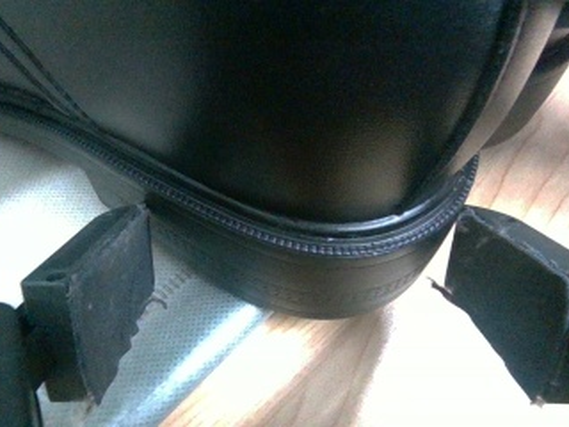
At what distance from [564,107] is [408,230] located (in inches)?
5.62

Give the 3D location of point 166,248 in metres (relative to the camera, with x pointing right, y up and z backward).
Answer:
(-0.031, -0.009, -0.101)

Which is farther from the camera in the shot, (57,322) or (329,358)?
(329,358)

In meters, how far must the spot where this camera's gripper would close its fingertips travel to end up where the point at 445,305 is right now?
0.054

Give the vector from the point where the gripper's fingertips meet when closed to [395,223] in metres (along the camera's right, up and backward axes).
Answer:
(0.021, 0.005, 0.024)

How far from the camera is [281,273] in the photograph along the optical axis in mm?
93

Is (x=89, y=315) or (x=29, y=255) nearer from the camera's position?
(x=89, y=315)

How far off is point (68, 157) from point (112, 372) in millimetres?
61

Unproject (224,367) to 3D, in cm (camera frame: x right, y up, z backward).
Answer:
(-1.7, -4.3, -10.7)

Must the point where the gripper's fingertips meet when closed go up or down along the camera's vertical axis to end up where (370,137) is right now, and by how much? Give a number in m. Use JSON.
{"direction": "up", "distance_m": 0.021}

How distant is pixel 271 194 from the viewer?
0.085 metres

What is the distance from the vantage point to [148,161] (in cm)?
8.6

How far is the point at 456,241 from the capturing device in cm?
9.2

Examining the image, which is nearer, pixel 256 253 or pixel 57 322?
pixel 57 322

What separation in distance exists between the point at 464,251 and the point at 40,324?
0.283 ft

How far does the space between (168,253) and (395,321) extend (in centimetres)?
7.2

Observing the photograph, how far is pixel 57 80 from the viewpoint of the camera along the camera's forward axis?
3.86 inches

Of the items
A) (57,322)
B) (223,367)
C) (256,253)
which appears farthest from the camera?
(223,367)

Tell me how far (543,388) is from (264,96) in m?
0.072

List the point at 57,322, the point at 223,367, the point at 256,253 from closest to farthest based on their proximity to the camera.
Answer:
the point at 57,322, the point at 256,253, the point at 223,367

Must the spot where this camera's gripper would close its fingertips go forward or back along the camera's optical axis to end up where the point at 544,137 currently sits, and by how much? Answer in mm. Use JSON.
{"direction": "forward", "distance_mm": 55}

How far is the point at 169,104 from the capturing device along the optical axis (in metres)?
0.081

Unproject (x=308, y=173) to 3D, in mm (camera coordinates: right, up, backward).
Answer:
(5, 8, -78)

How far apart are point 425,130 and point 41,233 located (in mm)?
114

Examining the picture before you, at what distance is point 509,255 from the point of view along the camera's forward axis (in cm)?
7.8

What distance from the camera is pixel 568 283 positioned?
0.066 m

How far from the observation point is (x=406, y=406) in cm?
10.9
